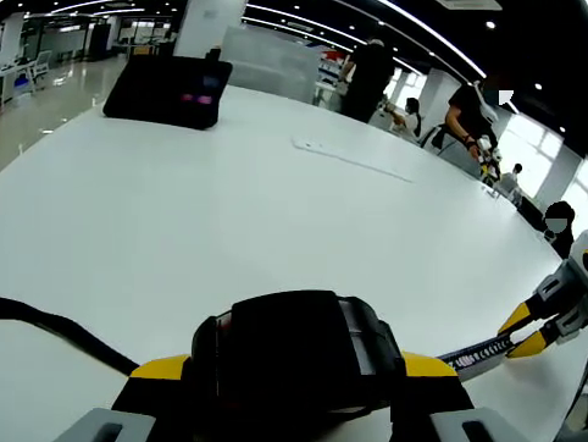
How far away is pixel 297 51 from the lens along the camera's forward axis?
3.257 ft

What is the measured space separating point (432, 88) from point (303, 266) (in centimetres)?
672.4

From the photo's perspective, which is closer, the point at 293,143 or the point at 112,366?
the point at 112,366

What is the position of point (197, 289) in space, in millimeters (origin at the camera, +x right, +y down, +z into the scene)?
(-68, 47, 167)

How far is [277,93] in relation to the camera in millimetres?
1059

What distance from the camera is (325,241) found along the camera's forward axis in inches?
10.23

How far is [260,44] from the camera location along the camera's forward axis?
36.34 inches

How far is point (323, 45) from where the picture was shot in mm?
5358

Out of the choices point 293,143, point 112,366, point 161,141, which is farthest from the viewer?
point 293,143

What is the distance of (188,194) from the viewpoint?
0.825ft

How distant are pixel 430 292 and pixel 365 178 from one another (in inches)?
10.25

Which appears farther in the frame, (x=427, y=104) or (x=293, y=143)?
(x=427, y=104)

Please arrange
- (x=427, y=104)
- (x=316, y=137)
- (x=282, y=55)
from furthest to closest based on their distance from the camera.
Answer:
(x=427, y=104)
(x=282, y=55)
(x=316, y=137)

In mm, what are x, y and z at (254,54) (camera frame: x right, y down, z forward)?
(-173, -718, 935)

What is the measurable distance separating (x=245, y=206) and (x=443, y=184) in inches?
26.27

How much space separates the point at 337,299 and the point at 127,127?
43.6 centimetres

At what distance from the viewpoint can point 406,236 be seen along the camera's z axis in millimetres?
328

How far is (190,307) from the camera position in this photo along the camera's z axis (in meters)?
0.15

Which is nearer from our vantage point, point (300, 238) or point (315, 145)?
point (300, 238)

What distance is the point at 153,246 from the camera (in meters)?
0.18

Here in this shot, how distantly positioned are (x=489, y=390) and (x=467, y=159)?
1.52m

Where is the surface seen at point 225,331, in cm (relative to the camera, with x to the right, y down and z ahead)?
(-2.2, 3.5, 7.5)

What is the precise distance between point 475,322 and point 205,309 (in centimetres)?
27.9
